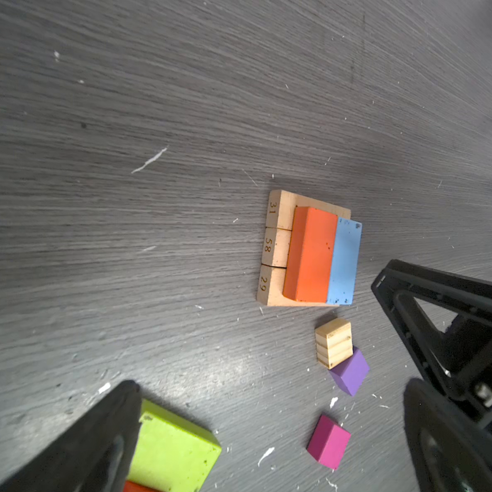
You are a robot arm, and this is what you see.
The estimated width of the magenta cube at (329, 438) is 31 millimeters.
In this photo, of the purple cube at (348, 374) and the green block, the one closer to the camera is the green block.
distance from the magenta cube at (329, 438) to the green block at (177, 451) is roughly 135 millimeters
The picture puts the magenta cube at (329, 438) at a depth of 232 millimeters.
